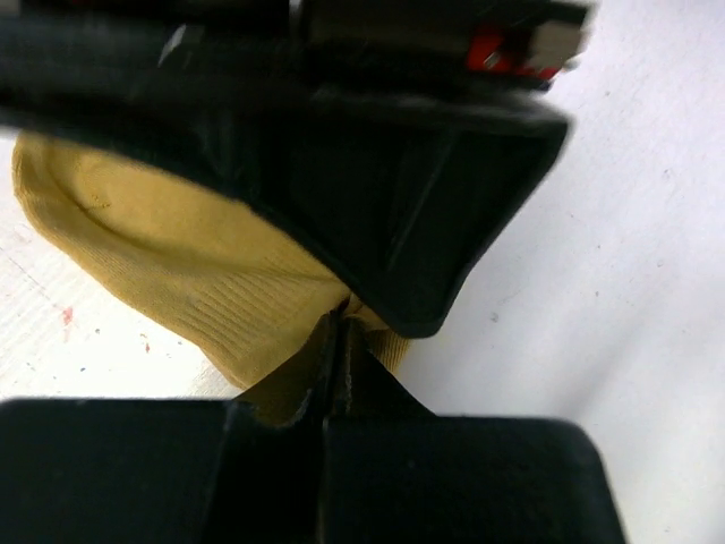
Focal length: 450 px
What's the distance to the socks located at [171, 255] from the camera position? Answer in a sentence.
That's 0.152 metres.

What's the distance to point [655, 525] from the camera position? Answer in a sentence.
That's 0.171 metres.

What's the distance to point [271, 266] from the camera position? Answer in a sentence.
That's 0.154 metres.

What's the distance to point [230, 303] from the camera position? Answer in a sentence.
That's 0.150 metres.

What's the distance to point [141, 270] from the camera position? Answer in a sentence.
That's 0.148 metres.

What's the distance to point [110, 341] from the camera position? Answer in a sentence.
That's 0.148 metres.

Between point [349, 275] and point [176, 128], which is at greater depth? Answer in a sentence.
Point [349, 275] is the farther one.

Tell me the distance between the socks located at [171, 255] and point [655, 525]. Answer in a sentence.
It comes to 0.209 metres.

